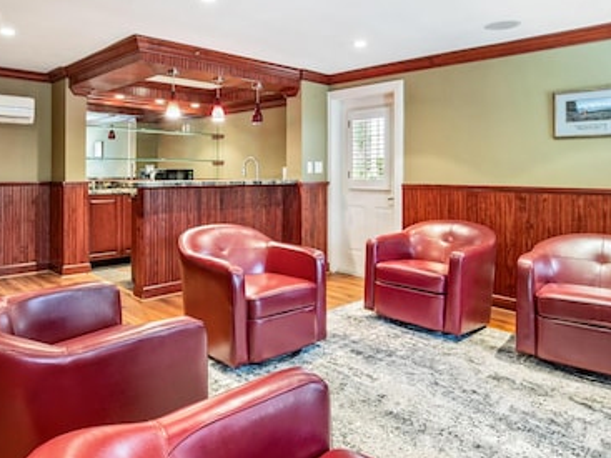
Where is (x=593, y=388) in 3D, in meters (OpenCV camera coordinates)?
(1.54, 0.87, 3.08)

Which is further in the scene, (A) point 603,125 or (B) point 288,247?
(A) point 603,125

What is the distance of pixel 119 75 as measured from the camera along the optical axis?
14.2 ft

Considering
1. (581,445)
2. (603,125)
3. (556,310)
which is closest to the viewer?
(581,445)

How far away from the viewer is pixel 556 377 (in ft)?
10.5

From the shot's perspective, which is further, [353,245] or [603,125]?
[353,245]

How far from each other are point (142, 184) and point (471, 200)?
3017 mm

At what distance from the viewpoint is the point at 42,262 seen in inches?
204

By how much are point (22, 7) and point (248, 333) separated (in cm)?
268

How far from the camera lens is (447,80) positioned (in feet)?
15.9

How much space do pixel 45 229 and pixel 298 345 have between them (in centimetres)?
365

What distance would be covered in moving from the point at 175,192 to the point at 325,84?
2.34m

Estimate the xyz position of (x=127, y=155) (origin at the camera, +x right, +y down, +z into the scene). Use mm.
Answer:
(-3254, -1332, 8276)

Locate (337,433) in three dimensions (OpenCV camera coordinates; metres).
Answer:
(0.12, 0.92, 2.31)

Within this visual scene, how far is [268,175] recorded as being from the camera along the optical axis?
21.3 ft

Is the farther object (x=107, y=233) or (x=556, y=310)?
(x=107, y=233)

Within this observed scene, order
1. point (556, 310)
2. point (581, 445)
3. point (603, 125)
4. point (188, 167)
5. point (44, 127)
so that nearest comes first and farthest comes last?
point (581, 445) → point (556, 310) → point (603, 125) → point (44, 127) → point (188, 167)

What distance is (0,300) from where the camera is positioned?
72.9 inches

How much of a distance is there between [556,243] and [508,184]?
3.26 feet

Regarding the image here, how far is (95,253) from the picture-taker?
18.1 feet

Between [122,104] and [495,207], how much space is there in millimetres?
4613

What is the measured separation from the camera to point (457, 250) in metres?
3.96

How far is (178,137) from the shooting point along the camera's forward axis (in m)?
7.80
